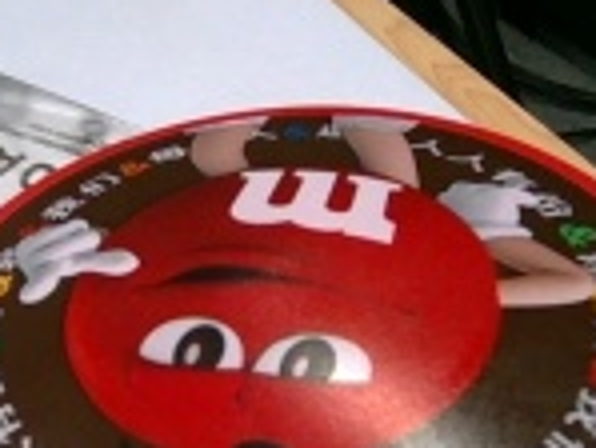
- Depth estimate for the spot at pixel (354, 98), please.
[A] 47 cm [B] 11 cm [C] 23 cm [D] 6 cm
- [A] 47 cm
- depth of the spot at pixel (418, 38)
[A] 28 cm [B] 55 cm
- [B] 55 cm
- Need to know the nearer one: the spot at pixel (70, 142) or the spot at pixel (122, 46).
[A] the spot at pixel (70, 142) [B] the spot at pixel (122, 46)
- [A] the spot at pixel (70, 142)
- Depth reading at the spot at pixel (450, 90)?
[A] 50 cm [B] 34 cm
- [A] 50 cm
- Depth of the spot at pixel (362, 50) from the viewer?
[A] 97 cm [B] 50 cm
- [B] 50 cm
